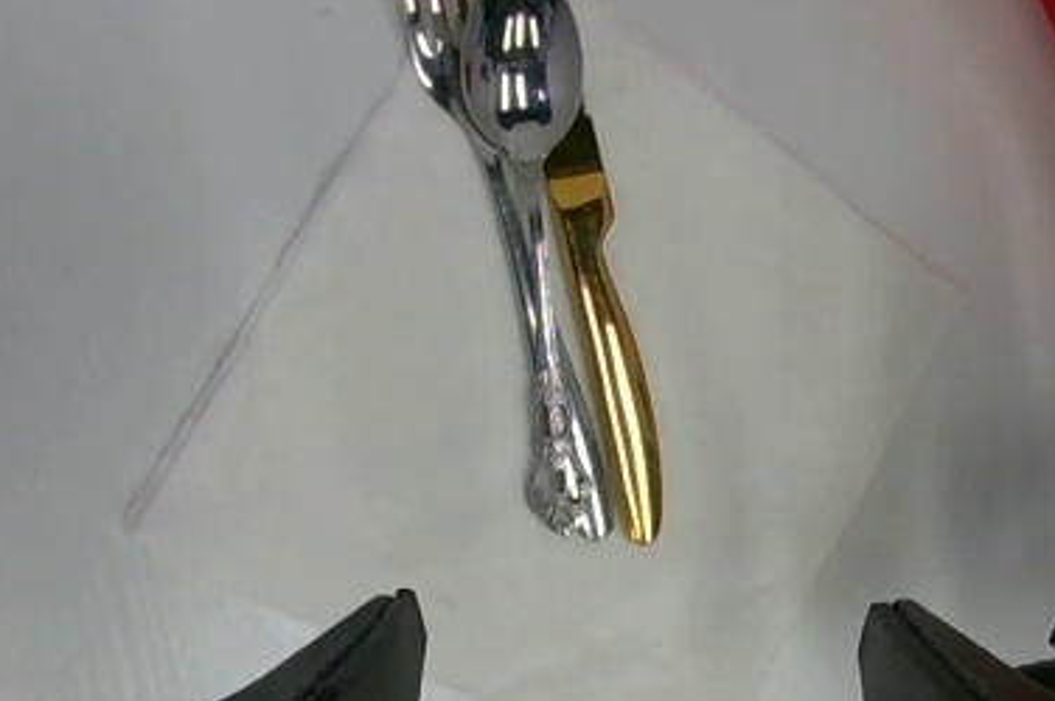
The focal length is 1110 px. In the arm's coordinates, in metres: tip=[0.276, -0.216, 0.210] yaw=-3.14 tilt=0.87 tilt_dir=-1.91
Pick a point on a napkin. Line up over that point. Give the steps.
Napkin: at (340, 464)
Spot straight below the gripper: (405, 511)
Error right in the picture ~ -0.019 m
Error up in the picture ~ 0.015 m
Picture right, in the arm's axes = (cos(yaw), sin(yaw)) = (cos(-3.14), sin(-3.14)) = (-1.000, -0.002)
Picture up, in the arm's axes = (-sin(yaw), cos(yaw)) = (0.002, -1.000)
Move = error right * picture right + error up * picture up = -0.019 * (-1.000, -0.002) + 0.015 * (0.002, -1.000) = (0.019, -0.015) m
Target = tip + move = (0.276, -0.216) + (0.019, -0.015) = (0.295, -0.231) m
Length of the move = sqrt(0.019**2 + (-0.015)**2) = 0.024 m
Lined up before moving (within 0.02 m)? 0.024 >= 0.02, so no
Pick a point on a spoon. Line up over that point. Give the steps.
Spoon: at (523, 40)
Spot straight below the gripper: (405, 511)
Error right in the picture ~ 0.027 m
Error up in the picture ~ 0.131 m
Picture right, in the arm's axes = (cos(yaw), sin(yaw)) = (cos(-3.14), sin(-3.14)) = (-1.000, -0.002)
Picture up, in the arm's axes = (-sin(yaw), cos(yaw)) = (0.002, -1.000)
Move = error right * picture right + error up * picture up = 0.027 * (-1.000, -0.002) + 0.131 * (0.002, -1.000) = (-0.027, -0.131) m
Target = tip + move = (0.276, -0.216) + (-0.027, -0.131) = (0.249, -0.347) m
Length of the move = sqrt((-0.027)**2 + (-0.131)**2) = 0.134 m
Lined up before moving (within 0.02 m)? 0.134 >= 0.02, so no
